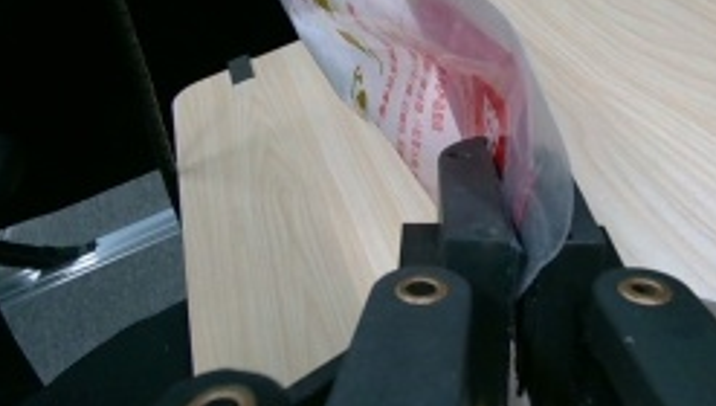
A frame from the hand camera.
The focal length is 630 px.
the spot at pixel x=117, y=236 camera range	147.6cm.
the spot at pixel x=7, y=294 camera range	148.1cm.
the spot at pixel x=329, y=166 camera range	44.1cm.
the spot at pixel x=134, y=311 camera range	132.3cm.
